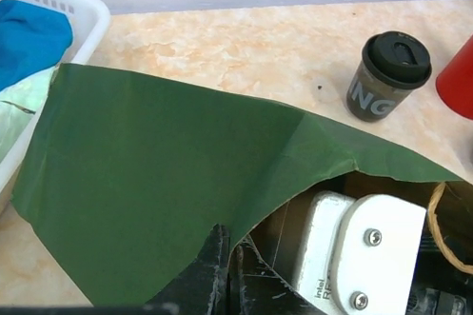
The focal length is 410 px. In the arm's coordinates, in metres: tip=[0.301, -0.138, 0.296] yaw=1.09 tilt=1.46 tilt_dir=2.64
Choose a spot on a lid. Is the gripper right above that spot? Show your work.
Lid: pixel (396, 54)
Going straight down, the gripper lands at: (230, 237)
Offset right in the picture ≈ 0.233 m
Offset up in the picture ≈ 0.340 m
Picture right, in the arm's axes = (cos(yaw), sin(yaw)) = (cos(1.09), sin(1.09)) = (0.462, 0.887)
Picture up, in the arm's axes = (-sin(yaw), cos(yaw)) = (-0.887, 0.462)
Move = offset right · picture right + offset up · picture up = 0.233 · (0.462, 0.887) + 0.340 · (-0.887, 0.462) = (-0.194, 0.364) m
Target = tip + move = (0.301, -0.138) + (-0.194, 0.364) = (0.107, 0.226) m
Length of the move = √((-0.194)² + 0.364²) = 0.412 m
Lined up (within 0.02 m)? 0.412 ≥ 0.02, so no
